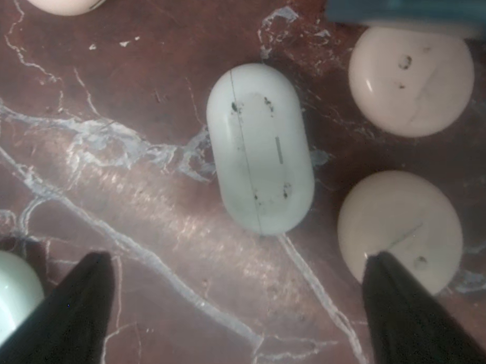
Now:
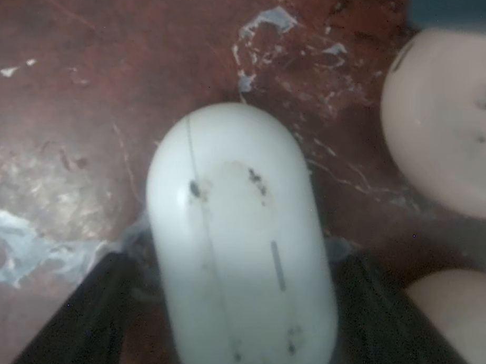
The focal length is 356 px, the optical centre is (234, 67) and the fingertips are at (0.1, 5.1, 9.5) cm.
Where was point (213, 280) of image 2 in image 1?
[243, 156]
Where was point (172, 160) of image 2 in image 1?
[221, 92]
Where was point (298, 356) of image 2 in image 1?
[289, 199]
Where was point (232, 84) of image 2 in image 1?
[257, 54]
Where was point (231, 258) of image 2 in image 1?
[253, 145]
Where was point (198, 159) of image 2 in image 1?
[236, 91]
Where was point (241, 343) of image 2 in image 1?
[258, 190]
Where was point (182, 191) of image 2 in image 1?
[227, 108]
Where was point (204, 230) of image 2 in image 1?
[239, 129]
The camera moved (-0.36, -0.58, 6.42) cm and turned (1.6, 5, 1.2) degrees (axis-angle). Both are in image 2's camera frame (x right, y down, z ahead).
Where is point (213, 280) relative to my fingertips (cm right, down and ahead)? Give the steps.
Match in image 1: (243, 156)
Lens distortion: small
Corrected for the turn = (243, 156) rotated by (-1.6, -5, -1.2) degrees = (214, 167)
Parallax in y = 167 - 280 = -113 px
Pixels from centre = 167 - 67 = 100 px
Depth = (focal length * move down - pixels from centre * move ahead) / parallax = (356 * (-0.58) - 100 * 6.42) / (-113) = (-206.48 - 642) / (-113) = -848.48 / (-113) = 7.5 cm
Right of the camera: about -0.5 cm
Down from the camera: about 4.2 cm
Offset = (right, down, depth) - fingertips = (-0.5, 4.2, 7.5) - (0.1, 5.1, 9.5) = (-0.6, -0.9, -2.0) cm
Would the fingertips close on that exact spot? maybe
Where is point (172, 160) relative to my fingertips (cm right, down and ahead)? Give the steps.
Match in image 1: (221, 92)
Lens distortion: small
Corrected for the turn = (221, 92) rotated by (-1.6, -5, -1.2) degrees = (190, 103)
Parallax in y = 103 - 160 = -57 px
Pixels from centre = 103 - 67 = 36 px
Depth = (focal length * move down - pixels from centre * move ahead) / parallax = (356 * (-0.58) - 36 * 6.42) / (-57) = (-206.48 - 231.12) / (-57) = -437.6 / (-57) = 7.7 cm
Right of the camera = (x - centre x) * depth / focal length = (172 - 234) * 7.7 / 356 = -1.3 cm
Down from the camera = (y - centre y) * depth / focal length = (160 - 67) * 7.7 / 356 = 2.0 cm
Offset = (right, down, depth) - fingertips = (-1.3, 2.0, 7.7) - (0.1, 5.1, 9.5) = (-1.4, -3.1, -1.8) cm
Would the fingertips close on that exact spot? no
